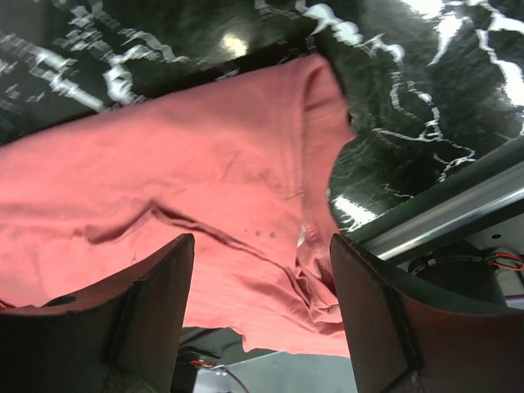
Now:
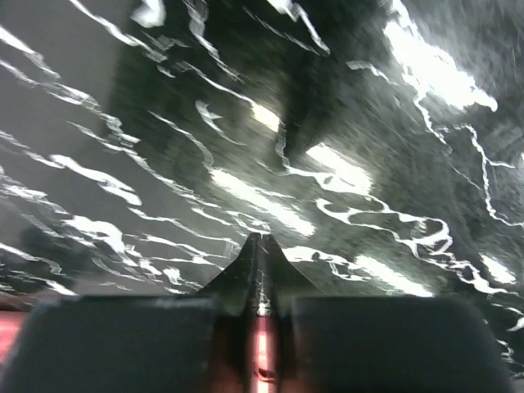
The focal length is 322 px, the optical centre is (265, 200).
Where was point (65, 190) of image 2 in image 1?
out of view
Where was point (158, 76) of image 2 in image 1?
out of view
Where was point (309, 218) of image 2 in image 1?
out of view
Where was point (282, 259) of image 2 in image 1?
on the gripper
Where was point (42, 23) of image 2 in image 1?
out of view
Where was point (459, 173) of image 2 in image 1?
out of view
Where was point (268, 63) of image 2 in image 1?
out of view
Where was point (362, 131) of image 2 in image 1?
out of view
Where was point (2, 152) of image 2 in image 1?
out of view
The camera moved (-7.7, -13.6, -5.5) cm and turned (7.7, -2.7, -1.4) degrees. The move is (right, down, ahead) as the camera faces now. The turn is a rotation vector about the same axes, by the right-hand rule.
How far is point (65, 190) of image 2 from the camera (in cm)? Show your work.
Same point in image 1: out of view, so can't triangulate
Depth by eye ≈ 20.5 cm
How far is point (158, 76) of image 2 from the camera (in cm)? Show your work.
Same point in image 1: out of view, so can't triangulate
Depth by eye ≈ 14.2 cm
